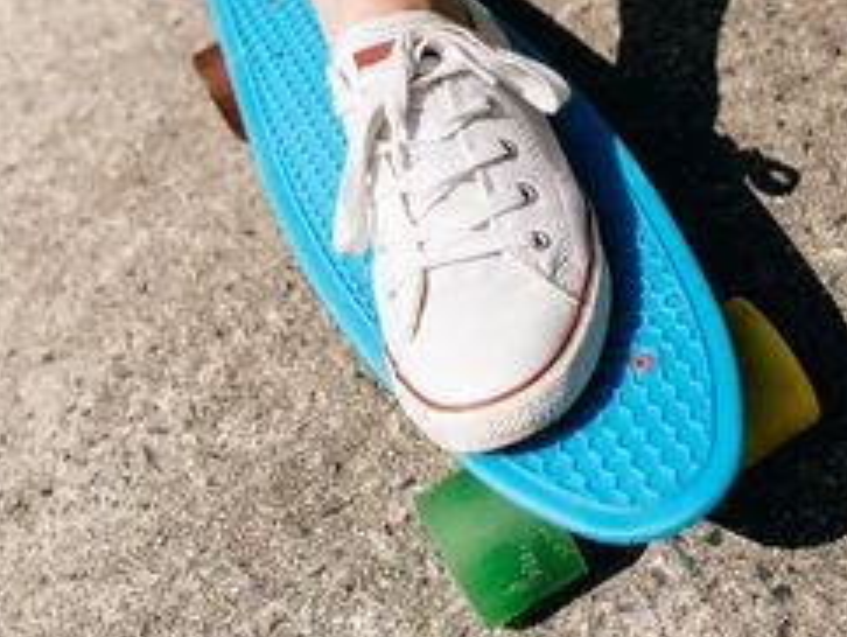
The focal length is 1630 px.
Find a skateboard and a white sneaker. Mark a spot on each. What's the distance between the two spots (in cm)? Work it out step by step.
Skateboard: at (656, 337), depth ≈ 79.4 cm
White sneaker: at (467, 225), depth ≈ 79.2 cm
Gap in the image plane ≈ 10.7 cm
Depth gap = 79.4 - 79.2 = 0.2 cm
Total distance = √(gap in the image plane² + depth gap²) = √(10.7² + 0.2²) = 10.7 cm
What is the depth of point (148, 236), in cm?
102.0
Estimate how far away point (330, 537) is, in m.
0.843
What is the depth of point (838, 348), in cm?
83.4
